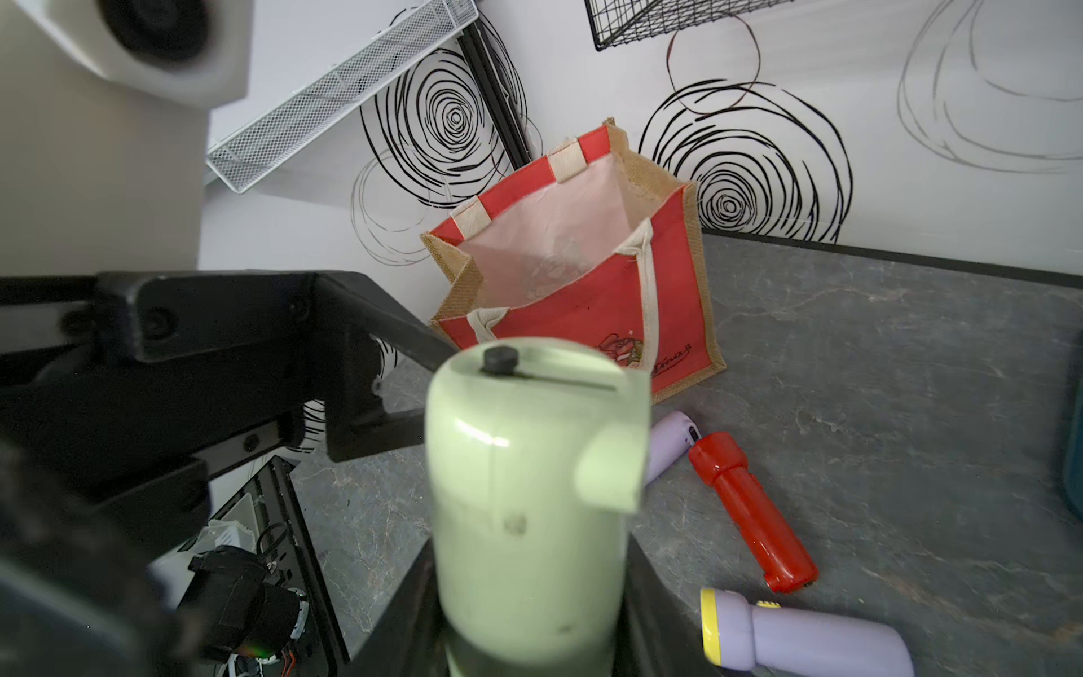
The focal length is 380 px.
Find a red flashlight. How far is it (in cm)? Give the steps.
Pixel: (716, 457)
Edge pixels: (736, 523), (770, 501)
Size in pixels = √((770 − 736)² + (523 − 501)²) = 40 px
Physical size ≈ 3.3 cm
Distance = focal length × physical size ÷ size in pixels = 380 × 3.3 ÷ 40 = 31.4 cm
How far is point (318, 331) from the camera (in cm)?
14.0
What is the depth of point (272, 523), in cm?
58.7
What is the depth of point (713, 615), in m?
0.28
